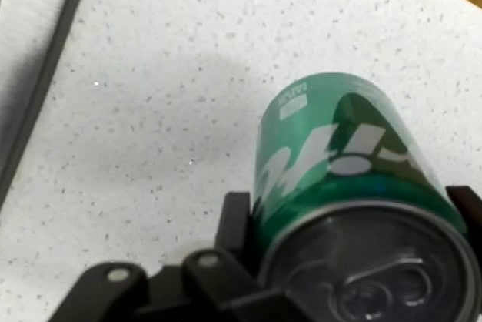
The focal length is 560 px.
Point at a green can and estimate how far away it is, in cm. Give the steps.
Pixel: (363, 244)
Endpoints: (253, 215), (450, 203)
Size in pixels = √((450 - 253)² + (215 - 203)²) = 197 px
Actual size ≈ 4.7 cm
Depth = focal length · actual size / size in pixels = 560 · 4.7 / 197 = 13.4 cm
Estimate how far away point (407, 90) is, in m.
0.332
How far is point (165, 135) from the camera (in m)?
0.315
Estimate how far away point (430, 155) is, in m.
0.351
